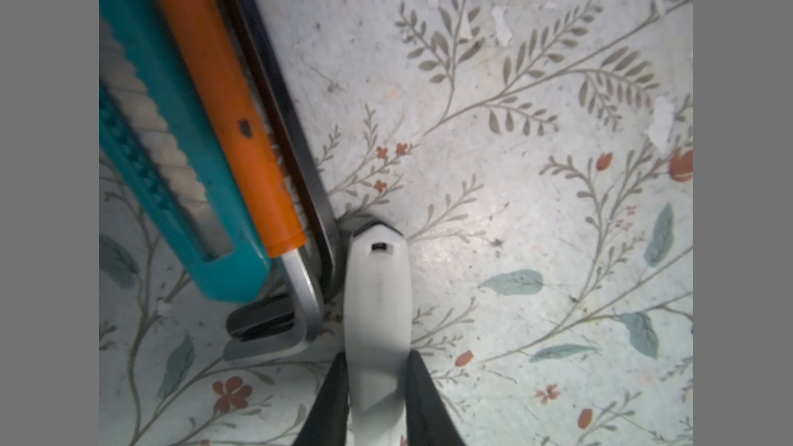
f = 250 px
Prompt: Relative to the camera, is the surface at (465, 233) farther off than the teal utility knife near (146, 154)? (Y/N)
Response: Y

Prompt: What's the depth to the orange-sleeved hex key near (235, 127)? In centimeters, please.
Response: 6.0cm

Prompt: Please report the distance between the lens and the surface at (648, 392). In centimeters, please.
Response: 12.7cm

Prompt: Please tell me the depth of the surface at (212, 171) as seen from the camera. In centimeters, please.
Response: 6.5cm

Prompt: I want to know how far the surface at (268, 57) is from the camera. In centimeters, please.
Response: 6.5cm

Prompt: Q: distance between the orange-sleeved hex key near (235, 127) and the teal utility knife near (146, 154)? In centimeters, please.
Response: 3.0cm

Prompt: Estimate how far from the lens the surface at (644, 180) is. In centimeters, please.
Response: 10.1cm

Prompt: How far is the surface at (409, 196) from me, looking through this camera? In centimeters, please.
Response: 8.7cm

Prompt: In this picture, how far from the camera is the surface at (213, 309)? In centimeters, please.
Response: 8.3cm

